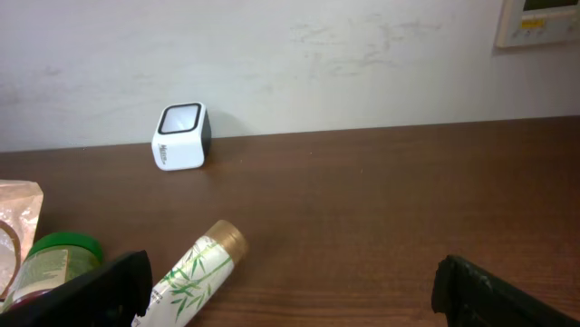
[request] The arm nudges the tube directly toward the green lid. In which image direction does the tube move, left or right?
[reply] left
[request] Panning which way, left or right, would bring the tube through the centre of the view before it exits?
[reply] left
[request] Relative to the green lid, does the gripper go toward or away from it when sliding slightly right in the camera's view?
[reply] away from
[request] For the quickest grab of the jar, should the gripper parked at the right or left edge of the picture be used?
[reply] left
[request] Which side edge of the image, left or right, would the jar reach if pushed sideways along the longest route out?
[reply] right
